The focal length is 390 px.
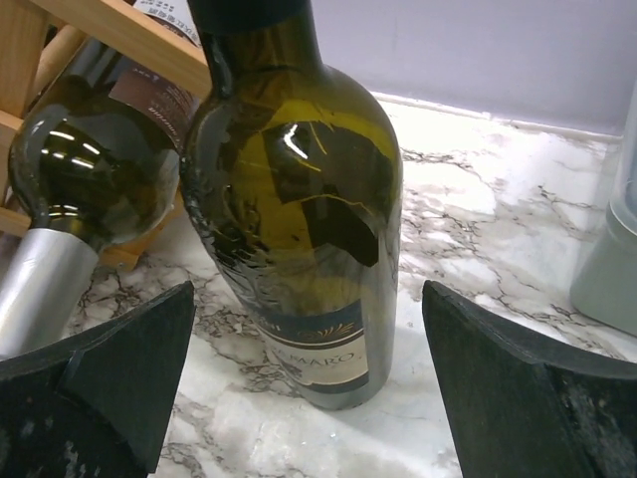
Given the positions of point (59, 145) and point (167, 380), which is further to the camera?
point (59, 145)

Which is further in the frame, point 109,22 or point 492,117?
point 492,117

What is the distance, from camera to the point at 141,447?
10.6cm

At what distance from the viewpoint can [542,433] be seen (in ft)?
0.219

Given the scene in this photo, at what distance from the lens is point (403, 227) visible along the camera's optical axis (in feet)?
1.118

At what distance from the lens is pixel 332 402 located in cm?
23.6

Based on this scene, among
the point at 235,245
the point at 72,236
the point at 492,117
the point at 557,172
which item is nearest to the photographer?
the point at 235,245

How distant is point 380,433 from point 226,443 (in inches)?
3.98

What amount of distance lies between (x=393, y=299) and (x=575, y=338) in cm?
17.6

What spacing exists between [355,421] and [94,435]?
0.197 meters

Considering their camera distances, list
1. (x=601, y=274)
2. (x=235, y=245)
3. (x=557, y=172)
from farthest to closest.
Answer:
1. (x=557, y=172)
2. (x=601, y=274)
3. (x=235, y=245)

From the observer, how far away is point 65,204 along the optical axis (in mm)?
166

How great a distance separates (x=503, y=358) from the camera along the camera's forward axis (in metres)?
0.081

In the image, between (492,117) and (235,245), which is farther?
(492,117)

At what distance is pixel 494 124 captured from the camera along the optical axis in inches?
16.02

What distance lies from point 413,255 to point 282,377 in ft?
0.467

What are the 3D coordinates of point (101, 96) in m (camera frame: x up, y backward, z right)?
(0.068, -0.181, -0.104)

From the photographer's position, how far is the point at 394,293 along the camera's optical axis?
0.571 feet

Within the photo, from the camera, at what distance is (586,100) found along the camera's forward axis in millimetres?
376

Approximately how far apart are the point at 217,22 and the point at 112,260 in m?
0.301

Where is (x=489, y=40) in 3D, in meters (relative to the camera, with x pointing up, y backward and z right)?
(0.195, -0.374, 0.162)

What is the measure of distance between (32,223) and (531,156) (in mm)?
394

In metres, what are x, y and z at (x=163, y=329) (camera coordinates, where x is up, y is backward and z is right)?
(-0.027, -0.121, -0.049)
